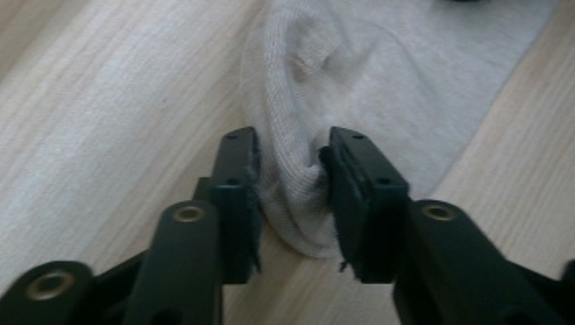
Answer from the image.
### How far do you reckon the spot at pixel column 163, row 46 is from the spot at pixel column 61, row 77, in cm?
~3.2 centimeters

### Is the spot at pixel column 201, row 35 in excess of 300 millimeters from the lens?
no

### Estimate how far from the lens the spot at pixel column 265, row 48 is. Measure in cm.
Close to 9.2 centimeters.

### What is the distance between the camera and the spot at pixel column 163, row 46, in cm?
I'd say 11.1 centimeters.

